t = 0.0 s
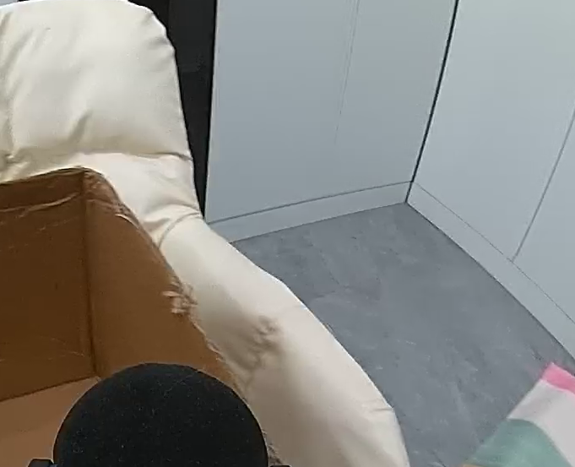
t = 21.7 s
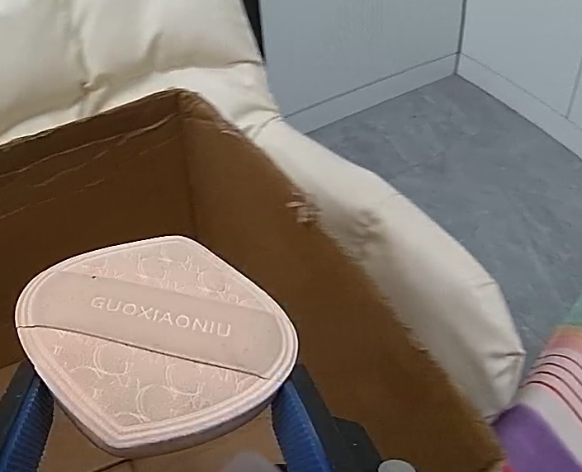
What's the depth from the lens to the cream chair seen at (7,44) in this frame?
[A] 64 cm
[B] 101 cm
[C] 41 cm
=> C
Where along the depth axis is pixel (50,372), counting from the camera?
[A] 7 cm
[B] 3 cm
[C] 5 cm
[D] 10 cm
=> D
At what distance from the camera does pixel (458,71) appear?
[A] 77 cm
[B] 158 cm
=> B
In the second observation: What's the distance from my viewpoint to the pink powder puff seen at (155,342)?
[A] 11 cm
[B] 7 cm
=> A
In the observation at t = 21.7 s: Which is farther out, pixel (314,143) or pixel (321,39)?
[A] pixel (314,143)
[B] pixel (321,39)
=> B
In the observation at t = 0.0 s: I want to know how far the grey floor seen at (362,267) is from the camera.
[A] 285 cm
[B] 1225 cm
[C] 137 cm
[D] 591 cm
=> C
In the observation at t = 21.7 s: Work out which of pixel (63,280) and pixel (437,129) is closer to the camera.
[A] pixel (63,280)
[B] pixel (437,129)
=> A
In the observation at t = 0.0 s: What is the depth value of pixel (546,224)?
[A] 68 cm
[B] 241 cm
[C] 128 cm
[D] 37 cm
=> C
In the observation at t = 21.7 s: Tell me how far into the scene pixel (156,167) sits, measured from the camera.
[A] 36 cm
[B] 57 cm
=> A
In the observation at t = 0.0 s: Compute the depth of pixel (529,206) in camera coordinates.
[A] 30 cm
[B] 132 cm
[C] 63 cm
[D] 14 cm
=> B
